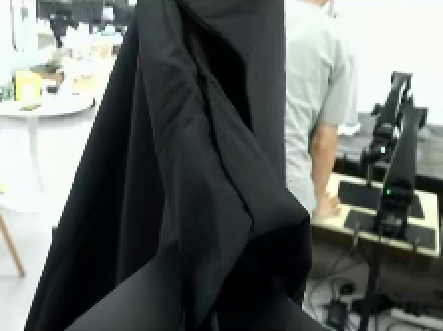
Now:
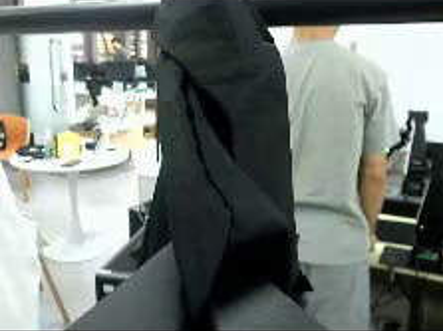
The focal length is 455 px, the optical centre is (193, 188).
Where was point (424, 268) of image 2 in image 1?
[387, 234]
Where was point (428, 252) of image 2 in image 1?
[392, 218]
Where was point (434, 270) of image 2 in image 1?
[396, 236]
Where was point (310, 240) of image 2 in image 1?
hidden
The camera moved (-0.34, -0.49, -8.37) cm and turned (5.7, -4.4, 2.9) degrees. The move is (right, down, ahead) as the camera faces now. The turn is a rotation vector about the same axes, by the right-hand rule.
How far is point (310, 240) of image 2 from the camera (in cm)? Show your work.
Match in image 1: hidden, so can't triangulate
Depth by eye ~ 133.6 cm
